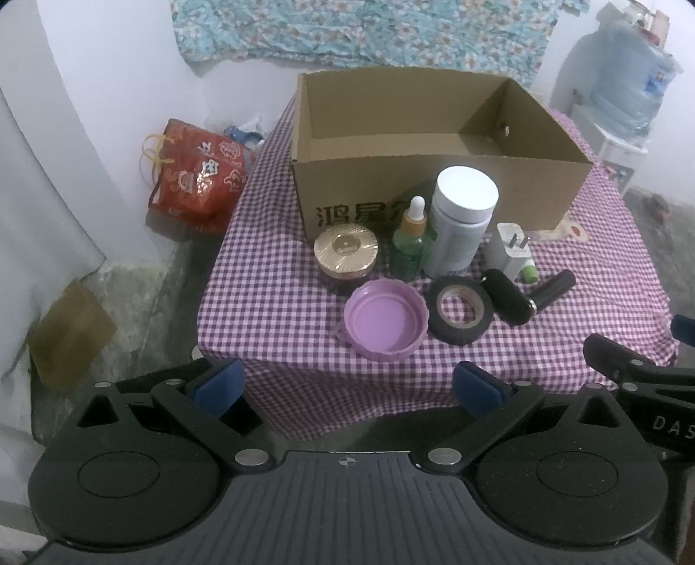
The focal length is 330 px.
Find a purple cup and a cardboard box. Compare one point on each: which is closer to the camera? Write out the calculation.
Purple cup: at (385, 316), depth ≈ 28.2 cm
Cardboard box: at (377, 134), depth ≈ 43.3 cm
Compare the depths: 28.2 < 43.3
Answer: purple cup
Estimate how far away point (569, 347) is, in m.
0.258
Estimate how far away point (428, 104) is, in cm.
39.6
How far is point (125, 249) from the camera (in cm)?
84.3
